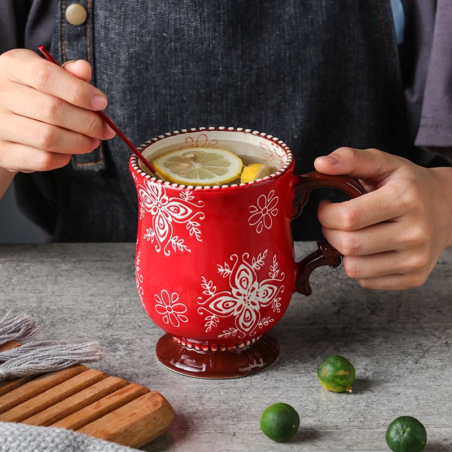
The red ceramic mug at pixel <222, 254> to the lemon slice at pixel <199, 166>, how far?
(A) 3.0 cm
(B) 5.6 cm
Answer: B
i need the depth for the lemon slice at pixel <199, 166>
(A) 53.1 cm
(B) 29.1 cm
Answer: A
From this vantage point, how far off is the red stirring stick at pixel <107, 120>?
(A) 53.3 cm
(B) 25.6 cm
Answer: A
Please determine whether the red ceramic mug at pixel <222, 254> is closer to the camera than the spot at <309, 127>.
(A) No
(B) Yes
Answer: B
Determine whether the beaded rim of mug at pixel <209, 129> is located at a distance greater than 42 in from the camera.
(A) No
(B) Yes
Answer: A
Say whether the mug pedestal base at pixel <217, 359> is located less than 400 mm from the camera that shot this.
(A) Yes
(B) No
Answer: B
